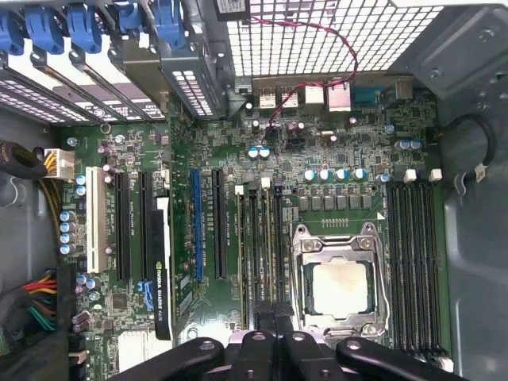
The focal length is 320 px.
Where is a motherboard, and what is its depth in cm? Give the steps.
Position in the image: (225, 217)
Opposite edges: (62, 245), (442, 218)
Span in pixels = sqrt((442 - 62)^2 + (245 - 218)^2) = 381 px
Actual span: about 31.8 cm
Distance = focal length * actual span / span in pixels = 320 * 31.8 / 381 = 26.7 cm
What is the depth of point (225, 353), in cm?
11.2
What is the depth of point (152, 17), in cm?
15.1
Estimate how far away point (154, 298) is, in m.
0.194
